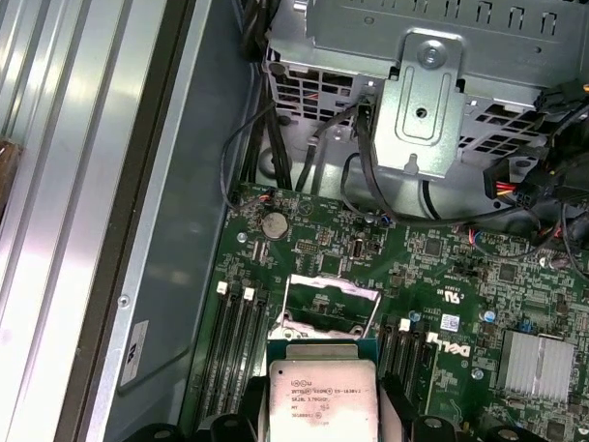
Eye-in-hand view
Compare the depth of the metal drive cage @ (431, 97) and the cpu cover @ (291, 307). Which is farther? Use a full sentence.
As for the metal drive cage @ (431, 97) and the cpu cover @ (291, 307), the farther away is the cpu cover.

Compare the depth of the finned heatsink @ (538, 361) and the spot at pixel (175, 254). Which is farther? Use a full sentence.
As for the finned heatsink @ (538, 361) and the spot at pixel (175, 254), the farther away is the finned heatsink @ (538, 361).

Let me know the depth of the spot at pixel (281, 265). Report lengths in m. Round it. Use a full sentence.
Relative to the camera, the spot at pixel (281, 265) sits at a depth of 0.30 m.

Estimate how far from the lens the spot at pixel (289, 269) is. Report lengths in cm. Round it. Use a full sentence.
The distance from the camera to the spot at pixel (289, 269) is 30 cm.

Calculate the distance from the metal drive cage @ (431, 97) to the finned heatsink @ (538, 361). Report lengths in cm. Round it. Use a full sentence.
As the crow flies, the metal drive cage @ (431, 97) to the finned heatsink @ (538, 361) is 20 cm.

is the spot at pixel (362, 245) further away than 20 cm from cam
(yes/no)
Yes

